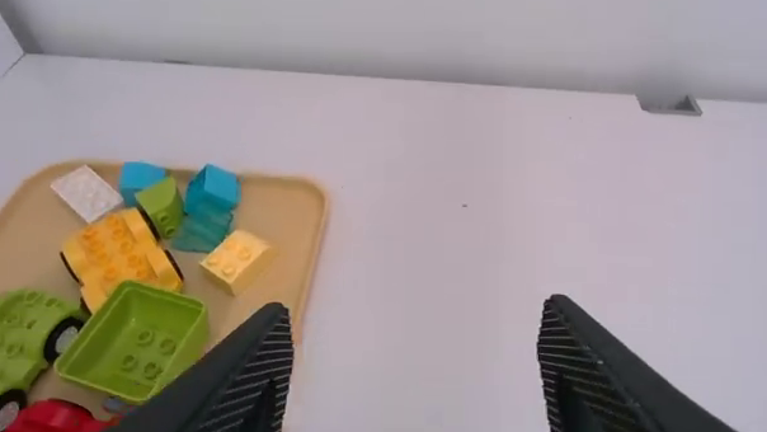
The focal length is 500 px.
To start with the rightmost of the two items in the image, which should the arm pick up, the small yellow brick at <234, 259> or the green wheeled block at <31, 339>?
the small yellow brick
To separate the red block at <47, 426> from the gripper, is it good advice to move the red block at <47, 426> toward the camera image's left?
yes
Dragging the small yellow brick at <234, 259> to the right in the image: toward the centre or away from the centre?
toward the centre
Which direction, as seen by the camera, would carry the green wheeled block at <31, 339> toward the teal block at <200, 226> rather than away from it: right or left?
right
